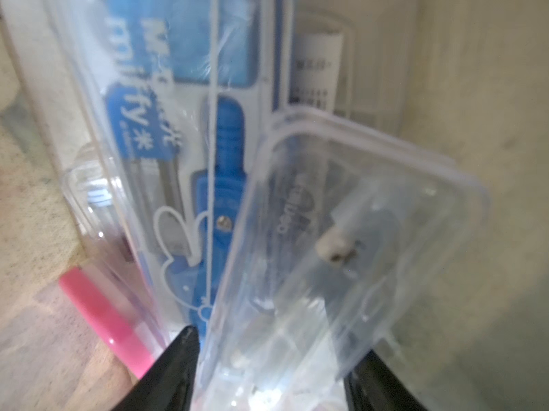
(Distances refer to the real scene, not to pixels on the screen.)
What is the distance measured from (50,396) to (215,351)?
10.9 cm

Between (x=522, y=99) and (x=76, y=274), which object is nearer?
(x=522, y=99)

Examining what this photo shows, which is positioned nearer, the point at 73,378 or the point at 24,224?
the point at 24,224

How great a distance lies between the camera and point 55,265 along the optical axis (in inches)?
4.32

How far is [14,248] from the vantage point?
0.313 ft

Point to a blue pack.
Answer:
(219, 178)

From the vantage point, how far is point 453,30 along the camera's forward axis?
0.062 metres

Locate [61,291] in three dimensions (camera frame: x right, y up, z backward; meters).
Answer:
(-0.105, -0.040, -0.114)

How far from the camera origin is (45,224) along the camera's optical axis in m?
0.103

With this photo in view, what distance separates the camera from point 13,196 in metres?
0.091

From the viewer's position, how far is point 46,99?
0.090 metres

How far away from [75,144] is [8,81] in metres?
0.026

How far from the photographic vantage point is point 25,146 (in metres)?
0.091

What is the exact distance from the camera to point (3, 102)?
0.272ft

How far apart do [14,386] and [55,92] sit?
4.88 inches

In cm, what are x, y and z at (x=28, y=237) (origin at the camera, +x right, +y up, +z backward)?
(-10.5, -1.3, -9.8)

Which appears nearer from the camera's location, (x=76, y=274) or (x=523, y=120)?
(x=523, y=120)
